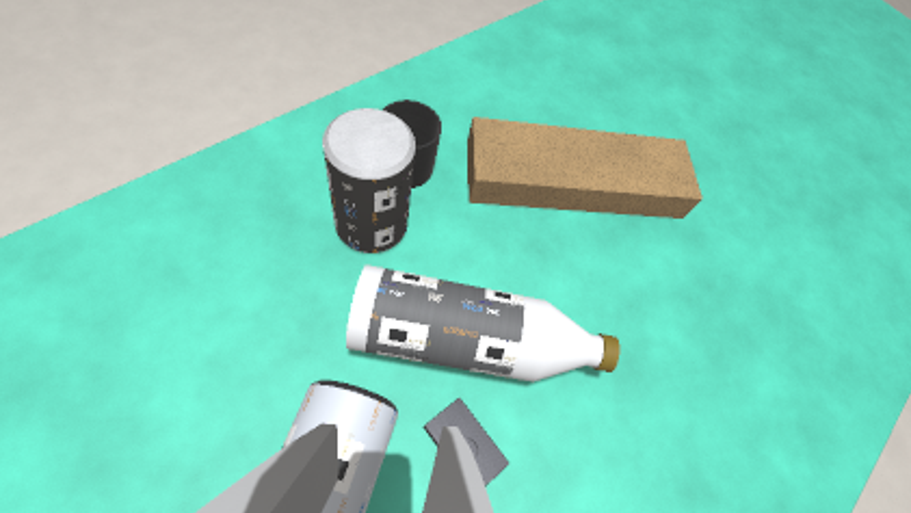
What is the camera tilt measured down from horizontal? 62°
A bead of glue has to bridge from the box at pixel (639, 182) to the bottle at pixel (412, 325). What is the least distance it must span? 4 inches
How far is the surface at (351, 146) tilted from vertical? 90°
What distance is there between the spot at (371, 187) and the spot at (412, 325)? 4 inches
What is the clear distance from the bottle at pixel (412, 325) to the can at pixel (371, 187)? 1 inch
